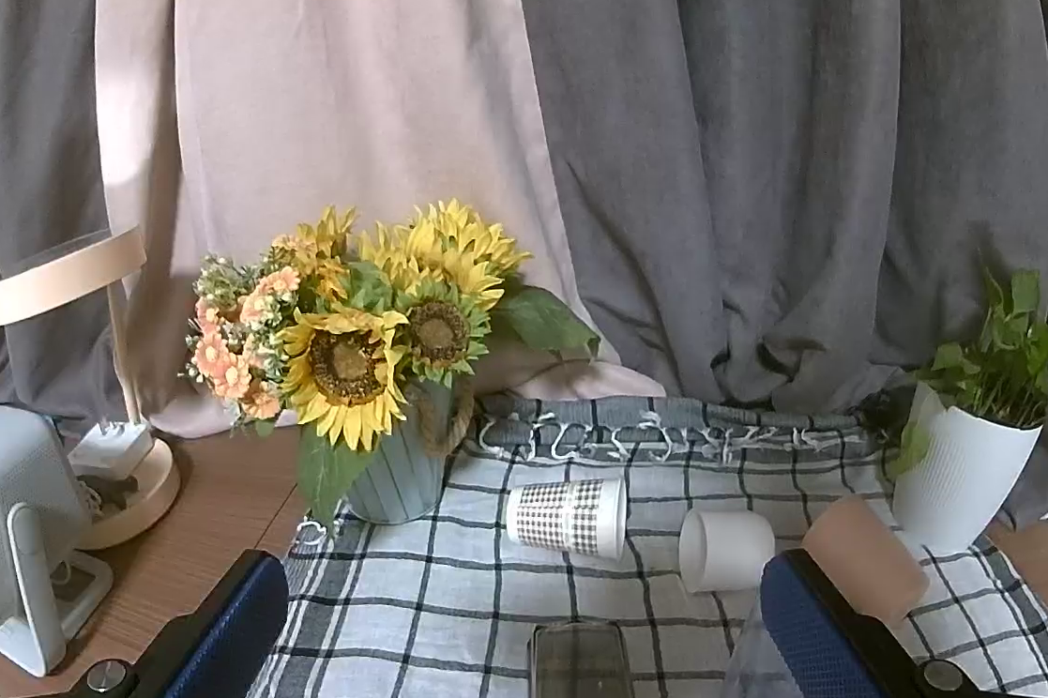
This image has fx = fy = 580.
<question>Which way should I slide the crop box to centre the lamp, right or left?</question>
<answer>Left</answer>
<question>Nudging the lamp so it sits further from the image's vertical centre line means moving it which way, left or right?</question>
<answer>Left</answer>
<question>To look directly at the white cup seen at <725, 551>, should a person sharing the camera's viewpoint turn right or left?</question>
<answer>Right</answer>
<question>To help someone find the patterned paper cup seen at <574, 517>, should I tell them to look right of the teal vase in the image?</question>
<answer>Yes</answer>
